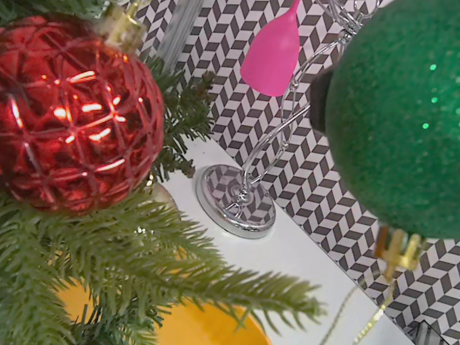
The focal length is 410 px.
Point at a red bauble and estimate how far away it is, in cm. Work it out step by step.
Location: (59, 103)
Endpoints: (5, 189), (112, 48)
Apparent span = √((112 - 5)² + (189 - 48)²) = 177 px
True span ≈ 4.6 cm
Distance = focal length × true span / apparent span = 410 × 4.6 / 177 = 10.7 cm
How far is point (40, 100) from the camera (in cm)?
10.0
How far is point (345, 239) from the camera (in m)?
0.752
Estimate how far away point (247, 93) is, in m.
0.795
